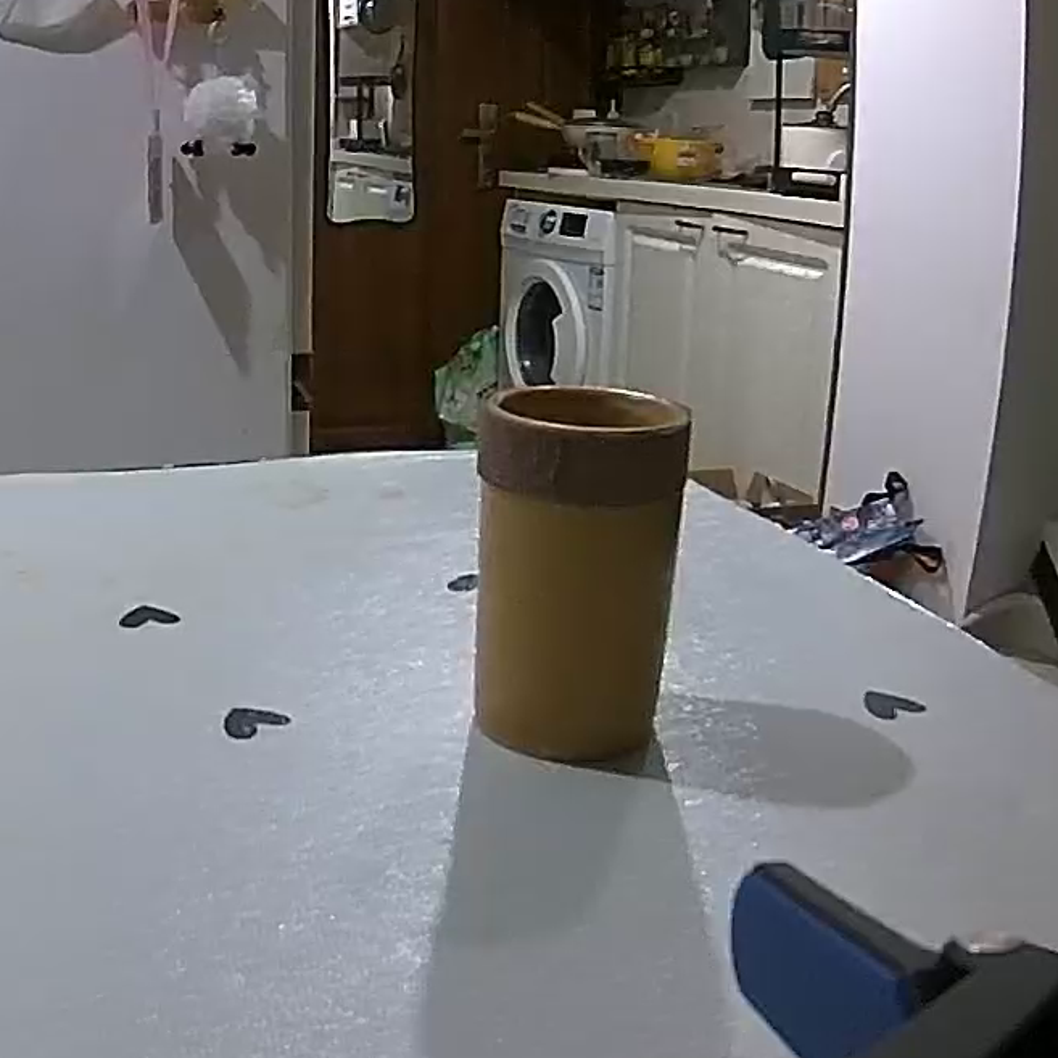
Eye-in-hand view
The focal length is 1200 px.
Judging from the image, the brown bamboo cup is about 5.4 inches long.
From the image, the width of the brown bamboo cup is estimated at 2.7 inches.
The brown bamboo cup appears at a camera distance of 15.4 inches.
